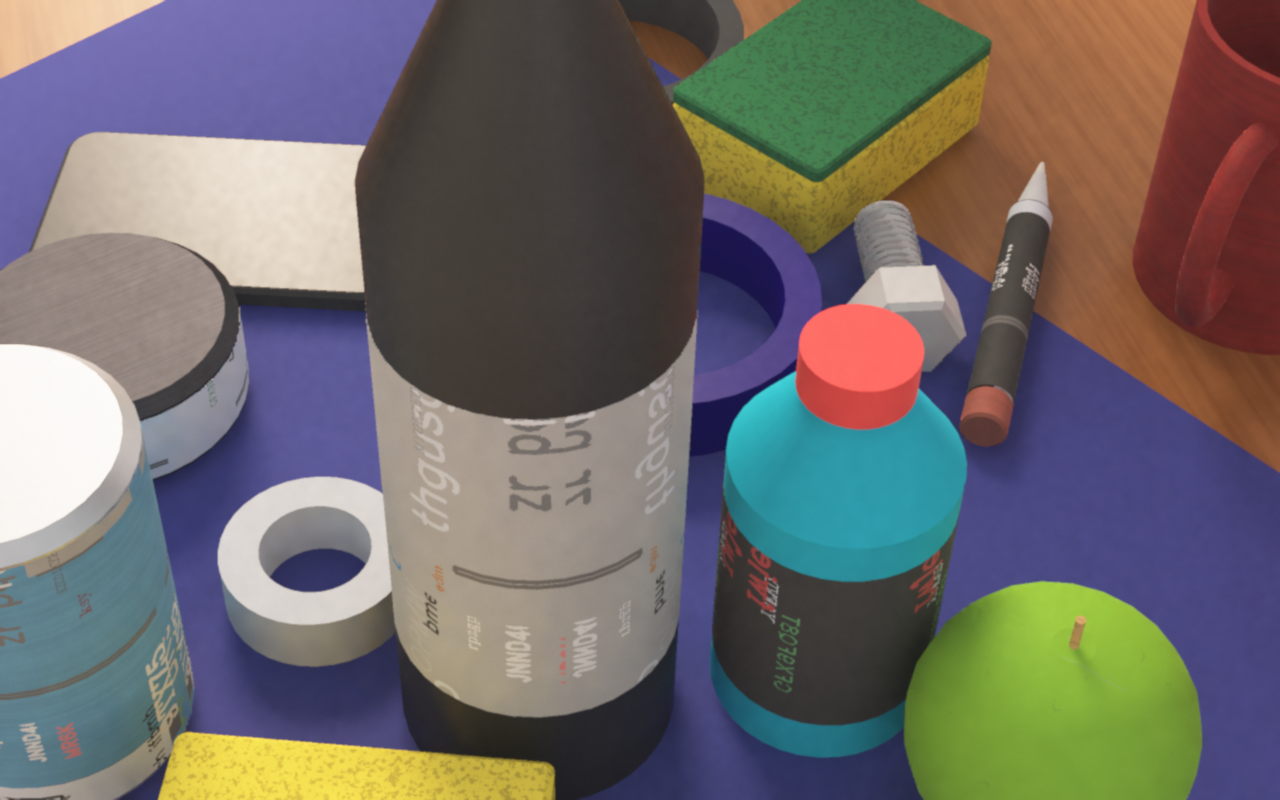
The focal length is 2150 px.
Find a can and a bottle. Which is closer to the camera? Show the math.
Can: at (139, 332), depth ≈ 64.7 cm
Bottle: at (834, 539), depth ≈ 52.5 cm
Compare the depths: 52.5 < 64.7
Closer to the camera: bottle
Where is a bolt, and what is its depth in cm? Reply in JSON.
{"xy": [905, 280], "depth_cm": 67.6}
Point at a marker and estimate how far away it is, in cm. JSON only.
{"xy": [1008, 317], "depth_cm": 68.9}
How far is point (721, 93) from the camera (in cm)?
72.8
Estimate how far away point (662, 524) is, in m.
0.518
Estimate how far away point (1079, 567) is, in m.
0.638
